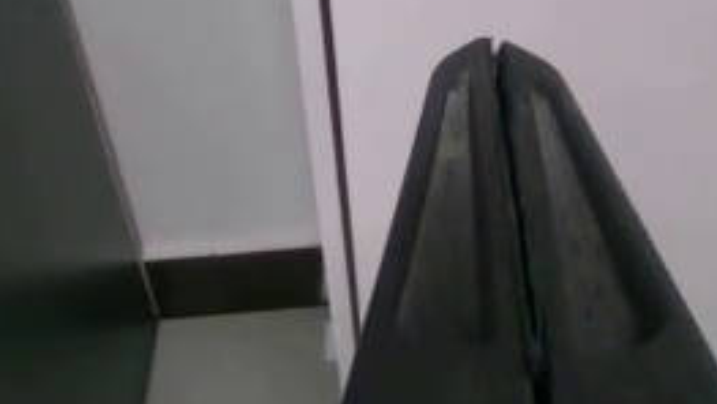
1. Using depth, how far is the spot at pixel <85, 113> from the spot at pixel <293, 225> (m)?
My estimate is 0.179 m.
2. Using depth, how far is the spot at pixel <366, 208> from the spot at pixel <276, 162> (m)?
My estimate is 0.305 m.
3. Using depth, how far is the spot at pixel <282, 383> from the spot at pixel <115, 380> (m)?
My estimate is 0.125 m.
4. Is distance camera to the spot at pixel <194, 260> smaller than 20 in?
No.
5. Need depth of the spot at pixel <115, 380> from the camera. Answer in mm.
It's roughly 599 mm from the lens.
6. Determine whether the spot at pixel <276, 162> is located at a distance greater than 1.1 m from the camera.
No.
